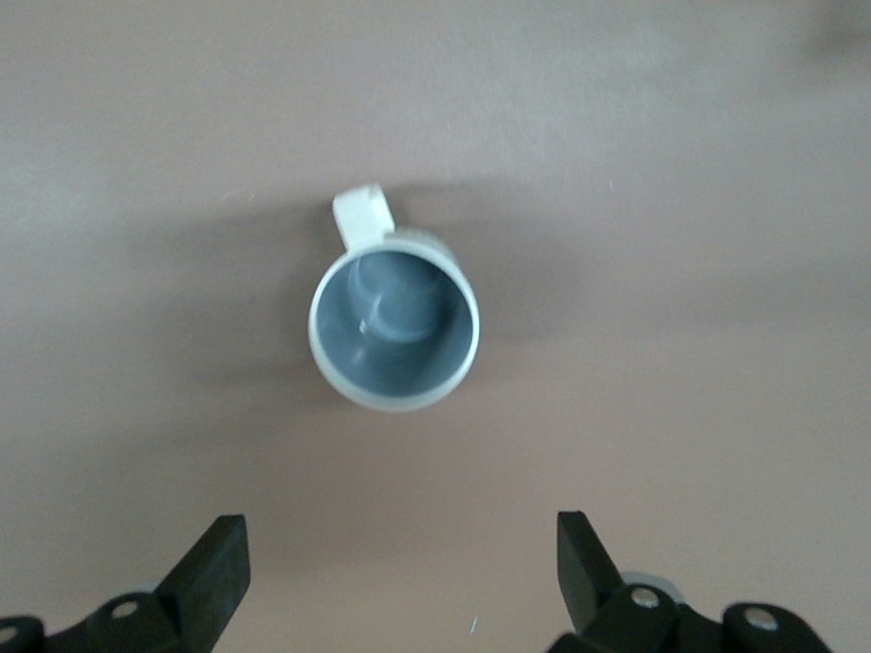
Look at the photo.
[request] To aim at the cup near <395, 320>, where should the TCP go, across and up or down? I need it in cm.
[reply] left: 1.7, up: 4.3
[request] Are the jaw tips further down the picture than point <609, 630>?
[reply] no
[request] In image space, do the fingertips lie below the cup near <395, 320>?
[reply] yes
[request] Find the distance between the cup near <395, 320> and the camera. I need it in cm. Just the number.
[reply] 35.7
